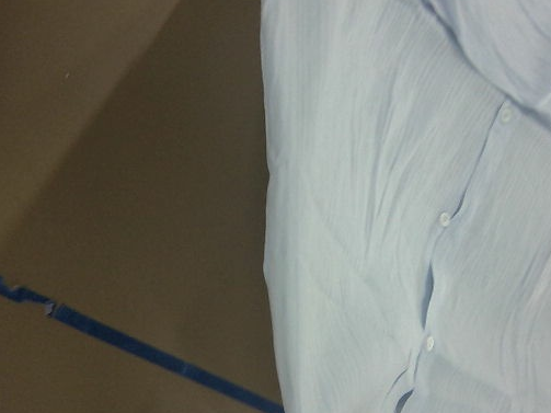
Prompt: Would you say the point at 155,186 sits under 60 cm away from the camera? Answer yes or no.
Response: yes

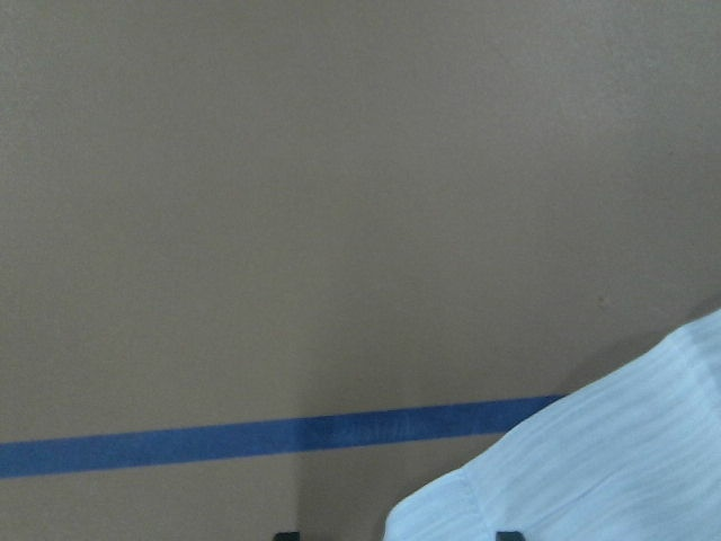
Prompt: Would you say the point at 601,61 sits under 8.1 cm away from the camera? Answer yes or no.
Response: no

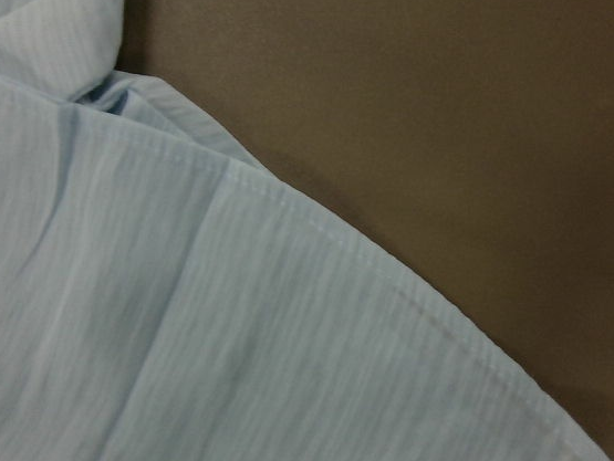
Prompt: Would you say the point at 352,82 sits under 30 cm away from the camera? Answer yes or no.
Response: yes

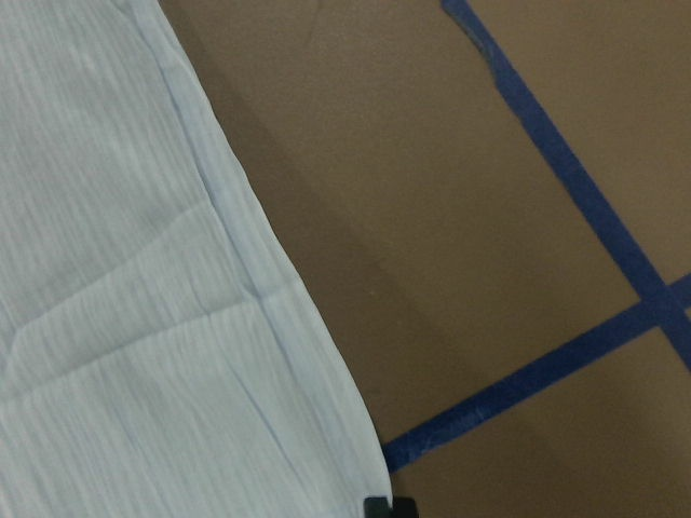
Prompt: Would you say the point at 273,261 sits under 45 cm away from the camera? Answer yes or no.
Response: yes

